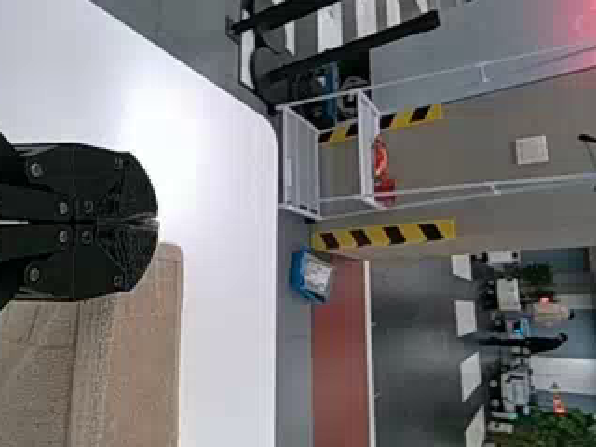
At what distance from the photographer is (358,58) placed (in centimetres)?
249.3

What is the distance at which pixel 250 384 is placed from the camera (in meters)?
0.503

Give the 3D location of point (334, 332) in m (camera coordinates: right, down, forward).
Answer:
(0.228, 0.685, 2.538)

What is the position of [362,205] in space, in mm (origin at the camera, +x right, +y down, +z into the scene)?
(348, -96, 2196)

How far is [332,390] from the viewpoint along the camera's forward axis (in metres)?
2.439

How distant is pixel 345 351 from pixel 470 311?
5.288 metres

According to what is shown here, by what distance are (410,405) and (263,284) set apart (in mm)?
3742

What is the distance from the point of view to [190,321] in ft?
1.416

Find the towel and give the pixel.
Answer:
[131, 364]

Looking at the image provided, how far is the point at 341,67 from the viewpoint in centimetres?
254.7

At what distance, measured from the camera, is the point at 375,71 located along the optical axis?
7.856 ft

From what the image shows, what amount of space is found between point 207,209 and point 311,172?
6.095 feet

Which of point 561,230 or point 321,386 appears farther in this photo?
point 321,386

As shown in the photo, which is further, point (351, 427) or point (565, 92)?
point (351, 427)

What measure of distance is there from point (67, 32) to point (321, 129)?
7.199 ft

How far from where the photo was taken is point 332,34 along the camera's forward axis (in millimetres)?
3019

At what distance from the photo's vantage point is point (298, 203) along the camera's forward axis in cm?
210.9

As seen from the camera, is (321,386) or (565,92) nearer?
(565,92)
